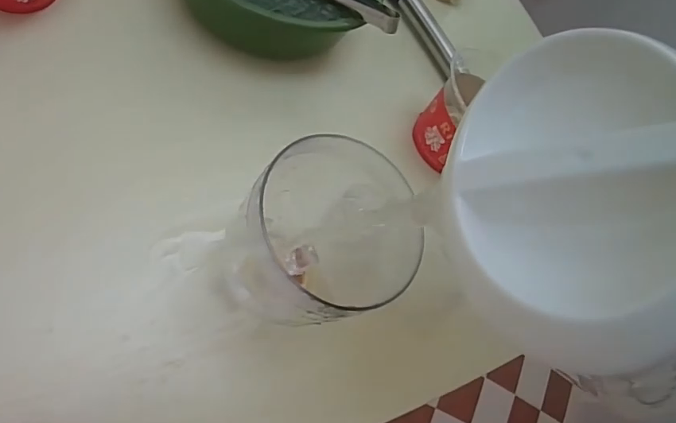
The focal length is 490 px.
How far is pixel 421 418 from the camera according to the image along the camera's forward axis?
1.19 m

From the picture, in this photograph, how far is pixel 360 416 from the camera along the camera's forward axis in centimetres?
33.3

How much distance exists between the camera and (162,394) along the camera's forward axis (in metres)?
0.28

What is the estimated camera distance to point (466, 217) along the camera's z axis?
0.18 metres

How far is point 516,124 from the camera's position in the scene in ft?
0.60

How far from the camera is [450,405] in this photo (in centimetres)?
125.1

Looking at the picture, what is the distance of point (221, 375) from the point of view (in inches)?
11.75
